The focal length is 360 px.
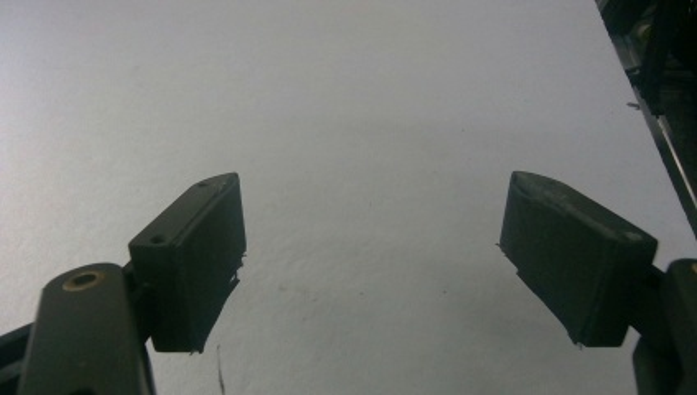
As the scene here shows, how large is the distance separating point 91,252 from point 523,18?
232 millimetres

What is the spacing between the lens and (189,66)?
0.604 feet

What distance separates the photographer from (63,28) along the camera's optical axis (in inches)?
8.13

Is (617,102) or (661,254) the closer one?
(661,254)

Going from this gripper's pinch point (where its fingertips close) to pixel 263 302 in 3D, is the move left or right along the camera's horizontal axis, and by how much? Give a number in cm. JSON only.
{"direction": "left", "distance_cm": 3.7}

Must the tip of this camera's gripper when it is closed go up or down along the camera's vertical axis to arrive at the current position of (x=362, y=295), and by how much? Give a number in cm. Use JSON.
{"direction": "down", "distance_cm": 2.6}

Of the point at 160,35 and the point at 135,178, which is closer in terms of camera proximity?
the point at 135,178

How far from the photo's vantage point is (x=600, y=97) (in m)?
0.160

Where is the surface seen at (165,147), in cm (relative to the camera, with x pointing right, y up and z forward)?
(-8.1, 2.2, 15.7)

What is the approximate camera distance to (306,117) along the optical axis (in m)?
0.162

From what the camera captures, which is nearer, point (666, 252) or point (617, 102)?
point (666, 252)

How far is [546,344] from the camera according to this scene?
10.9cm

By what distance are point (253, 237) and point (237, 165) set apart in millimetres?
35

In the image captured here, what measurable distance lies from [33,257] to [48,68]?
11.5 cm

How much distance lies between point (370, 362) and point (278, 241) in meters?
0.052

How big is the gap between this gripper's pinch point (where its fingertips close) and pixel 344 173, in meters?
0.038

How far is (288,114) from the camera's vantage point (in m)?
0.164

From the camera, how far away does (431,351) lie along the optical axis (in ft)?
0.360

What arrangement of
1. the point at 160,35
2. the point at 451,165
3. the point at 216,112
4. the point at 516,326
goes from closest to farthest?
the point at 516,326 < the point at 451,165 < the point at 216,112 < the point at 160,35

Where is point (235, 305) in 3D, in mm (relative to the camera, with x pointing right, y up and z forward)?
(-38, -36, 120)

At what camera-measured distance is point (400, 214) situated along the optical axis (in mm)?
135

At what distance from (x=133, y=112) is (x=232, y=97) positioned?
47 millimetres

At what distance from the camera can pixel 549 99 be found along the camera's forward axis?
161 millimetres

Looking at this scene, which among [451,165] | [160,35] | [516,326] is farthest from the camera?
[160,35]

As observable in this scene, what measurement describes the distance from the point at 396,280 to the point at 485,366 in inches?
1.44

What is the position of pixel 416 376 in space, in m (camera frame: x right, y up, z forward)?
(0.021, -0.054, 0.106)

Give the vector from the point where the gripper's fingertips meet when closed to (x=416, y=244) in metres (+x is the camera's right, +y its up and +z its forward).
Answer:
(0.016, -0.010, 0.016)
